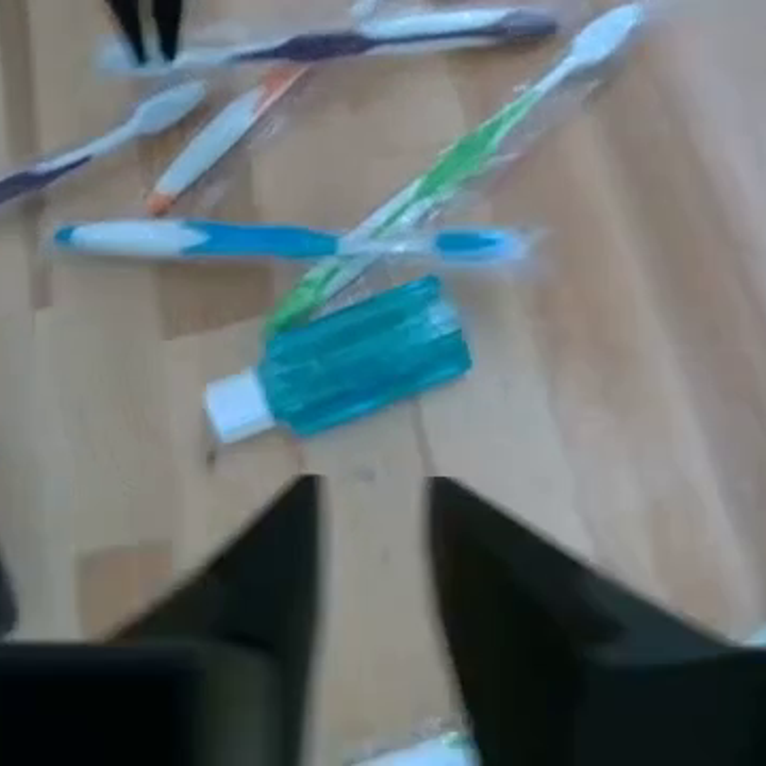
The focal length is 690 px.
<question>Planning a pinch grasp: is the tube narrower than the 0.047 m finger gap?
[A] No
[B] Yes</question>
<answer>B</answer>
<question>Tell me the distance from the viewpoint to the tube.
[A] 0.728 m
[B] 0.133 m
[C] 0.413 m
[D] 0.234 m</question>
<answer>D</answer>
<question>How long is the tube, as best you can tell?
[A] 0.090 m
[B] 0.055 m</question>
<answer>A</answer>
